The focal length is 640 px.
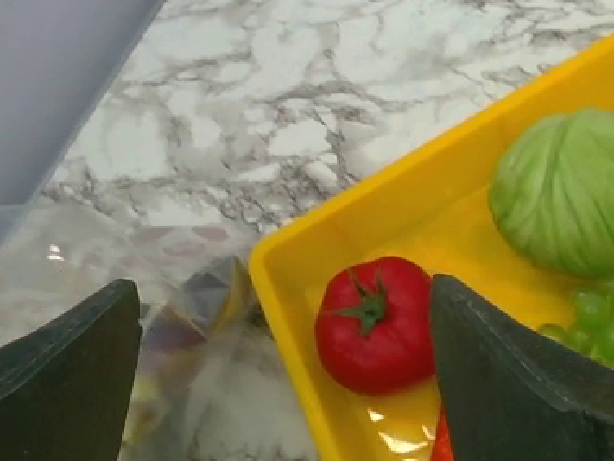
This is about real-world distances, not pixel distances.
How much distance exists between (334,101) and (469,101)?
116 millimetres

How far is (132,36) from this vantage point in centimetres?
75.0

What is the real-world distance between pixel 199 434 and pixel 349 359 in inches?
5.72

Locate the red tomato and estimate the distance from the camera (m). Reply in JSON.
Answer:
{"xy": [373, 323], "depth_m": 0.358}

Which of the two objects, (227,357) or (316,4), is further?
(316,4)

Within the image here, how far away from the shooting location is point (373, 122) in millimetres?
516

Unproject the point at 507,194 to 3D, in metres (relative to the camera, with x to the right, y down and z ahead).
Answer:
(0.112, -0.020, 0.357)

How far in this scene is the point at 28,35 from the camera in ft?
2.168

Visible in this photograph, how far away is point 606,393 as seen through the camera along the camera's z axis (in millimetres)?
80

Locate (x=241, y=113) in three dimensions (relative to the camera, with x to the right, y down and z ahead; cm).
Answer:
(-6.0, -10.8, 58.3)

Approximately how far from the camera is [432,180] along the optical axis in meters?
0.418

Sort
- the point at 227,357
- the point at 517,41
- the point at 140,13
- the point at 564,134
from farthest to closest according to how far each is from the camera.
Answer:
the point at 140,13, the point at 517,41, the point at 227,357, the point at 564,134

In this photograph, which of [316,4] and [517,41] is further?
[316,4]

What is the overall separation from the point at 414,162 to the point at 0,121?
0.463 metres

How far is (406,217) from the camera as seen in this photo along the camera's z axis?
43.8cm

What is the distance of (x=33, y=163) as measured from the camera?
2.278 ft

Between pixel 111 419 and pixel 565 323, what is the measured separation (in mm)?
320

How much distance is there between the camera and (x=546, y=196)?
1.113ft
